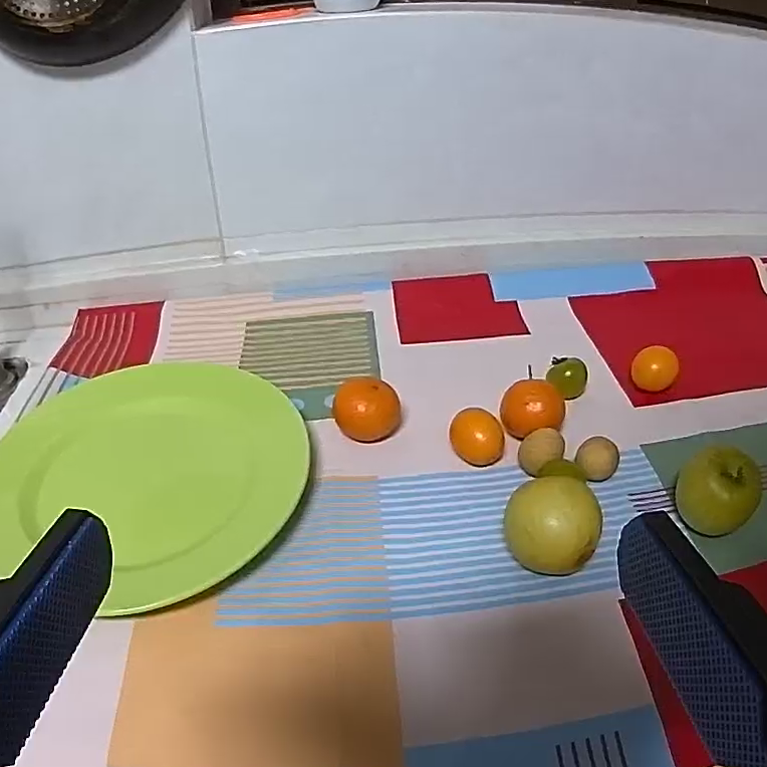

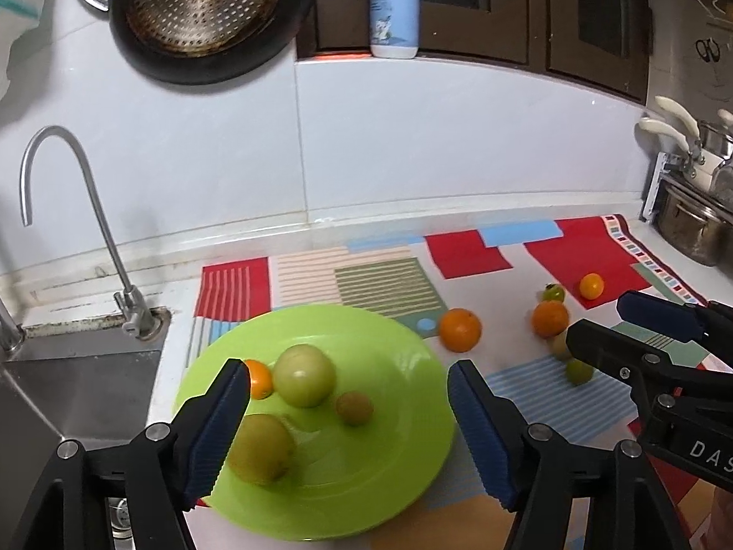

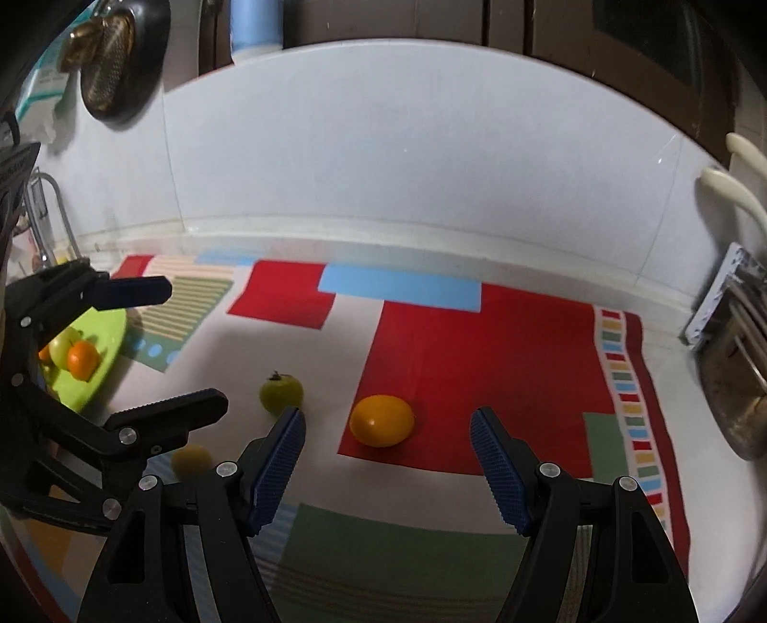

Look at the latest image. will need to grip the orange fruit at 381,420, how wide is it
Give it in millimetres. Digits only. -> 40
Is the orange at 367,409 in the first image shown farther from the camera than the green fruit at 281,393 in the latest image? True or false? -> true
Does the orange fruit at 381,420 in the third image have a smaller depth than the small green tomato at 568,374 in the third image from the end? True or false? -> true
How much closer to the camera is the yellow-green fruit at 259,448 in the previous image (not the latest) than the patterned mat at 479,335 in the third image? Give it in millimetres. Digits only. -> 57
